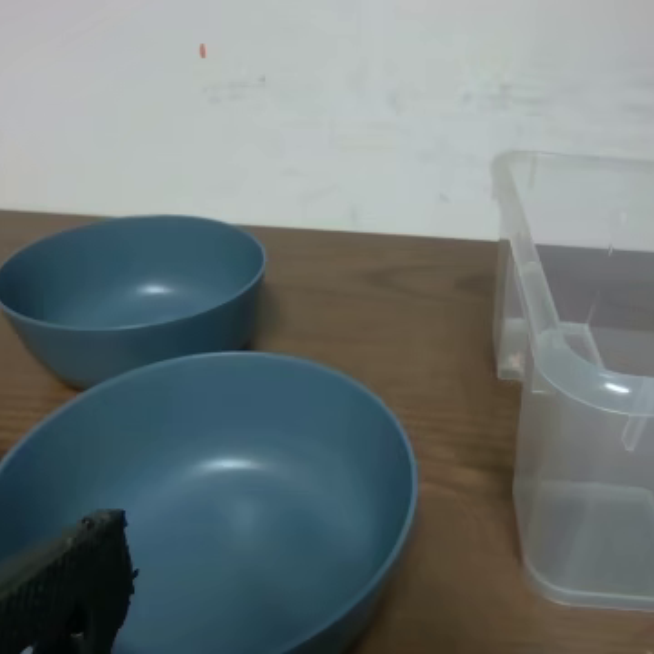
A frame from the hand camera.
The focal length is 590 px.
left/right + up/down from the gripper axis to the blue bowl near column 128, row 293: left: 0.214 m, down: 0.106 m
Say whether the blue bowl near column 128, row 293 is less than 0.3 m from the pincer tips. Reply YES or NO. NO
